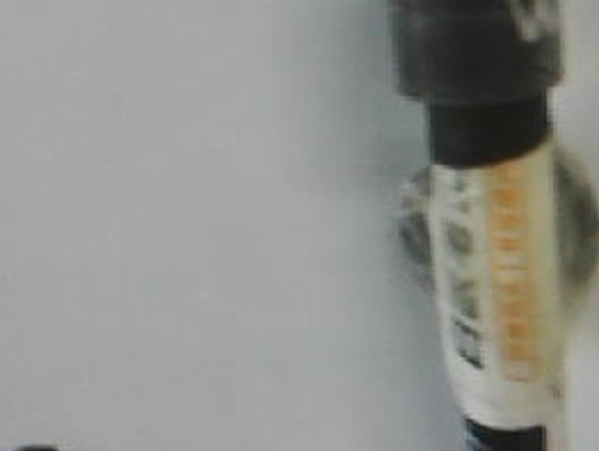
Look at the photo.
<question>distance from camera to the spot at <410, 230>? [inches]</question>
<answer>approximately 6.8 inches</answer>
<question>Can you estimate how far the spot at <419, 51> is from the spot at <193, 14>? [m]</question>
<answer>approximately 0.050 meters</answer>
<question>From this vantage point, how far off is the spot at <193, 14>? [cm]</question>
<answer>approximately 17.1 centimeters</answer>
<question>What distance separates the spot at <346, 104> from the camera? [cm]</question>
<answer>approximately 17.1 centimeters</answer>
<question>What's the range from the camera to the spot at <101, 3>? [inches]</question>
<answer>approximately 6.8 inches</answer>
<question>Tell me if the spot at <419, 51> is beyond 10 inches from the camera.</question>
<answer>no</answer>
